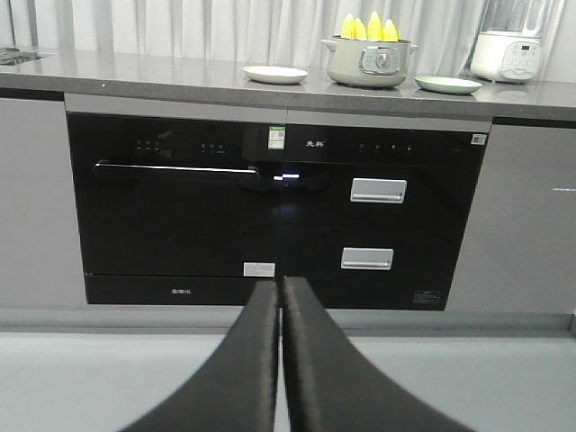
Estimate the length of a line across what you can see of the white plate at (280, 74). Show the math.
Real span ≈ 18.0 cm
Edges: (246, 74), (307, 74)
Apparent span = 307 − 246 = 61 px
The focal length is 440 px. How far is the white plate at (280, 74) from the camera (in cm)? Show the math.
Depth = focal length × real span / apparent span = 440 × 18.0 / 61 = 129.8 cm
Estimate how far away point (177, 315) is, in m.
1.467
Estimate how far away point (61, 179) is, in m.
1.243
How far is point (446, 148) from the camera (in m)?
1.293
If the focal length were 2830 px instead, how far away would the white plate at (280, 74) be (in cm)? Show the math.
Depth = focal length × real span / apparent span = 2830 × 18.0 / 61 = 835.1 cm
